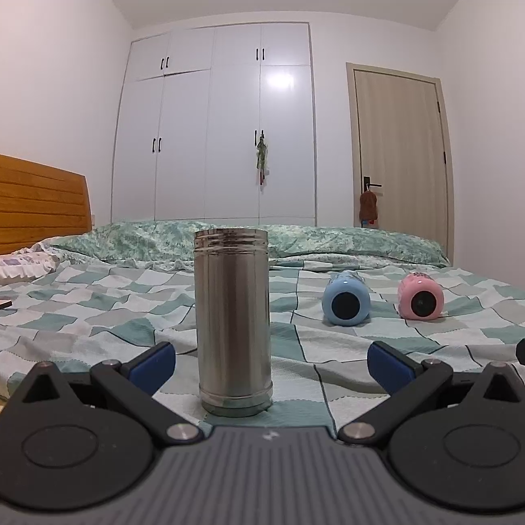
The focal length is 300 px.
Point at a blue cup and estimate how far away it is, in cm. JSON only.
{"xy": [345, 298], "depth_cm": 46.8}
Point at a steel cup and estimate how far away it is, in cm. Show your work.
Position in the image: (233, 321)
Edges: (196, 323), (269, 321)
Span in pixels = √((269 − 196)² + (323 − 321)²) = 73 px
Physical span ≈ 5.7 cm
Distance from the camera = focal length × physical span / span in pixels = 300 × 5.7 / 73 = 23.4 cm
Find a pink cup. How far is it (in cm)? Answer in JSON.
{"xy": [420, 297], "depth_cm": 46.1}
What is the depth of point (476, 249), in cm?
195.8
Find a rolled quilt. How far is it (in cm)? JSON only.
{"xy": [313, 240], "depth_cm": 112.9}
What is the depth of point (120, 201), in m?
2.29
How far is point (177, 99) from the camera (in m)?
2.17
